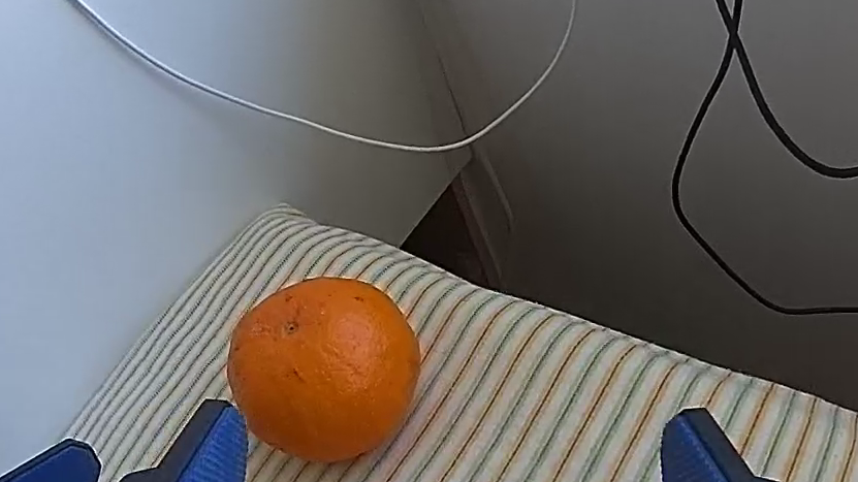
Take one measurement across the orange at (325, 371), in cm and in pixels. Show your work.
Actual size ≈ 6.5 cm
Opposite edges: (284, 288), (366, 451)
Size in the image = √((366 - 284)² + (451 - 288)²) = 182 px
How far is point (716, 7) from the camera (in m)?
0.287
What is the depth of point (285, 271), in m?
0.306
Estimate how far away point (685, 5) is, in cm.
29.6
